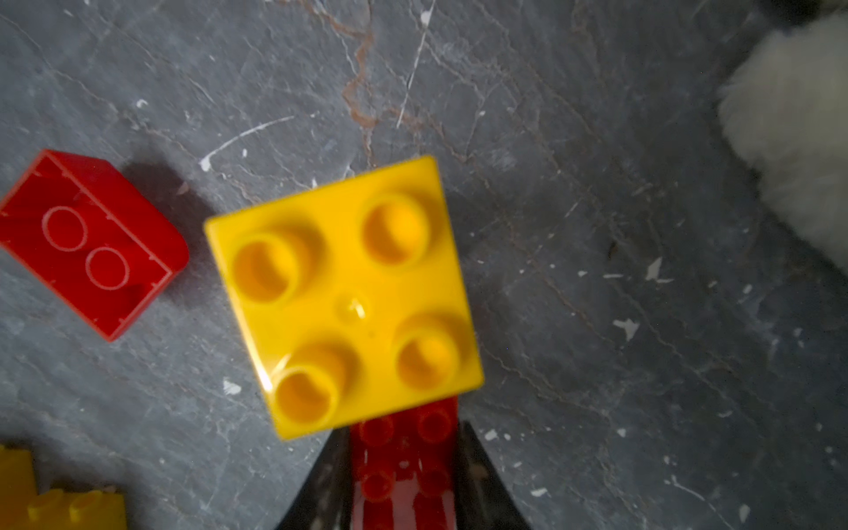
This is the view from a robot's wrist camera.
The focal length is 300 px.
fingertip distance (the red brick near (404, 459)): 1.4 centimetres
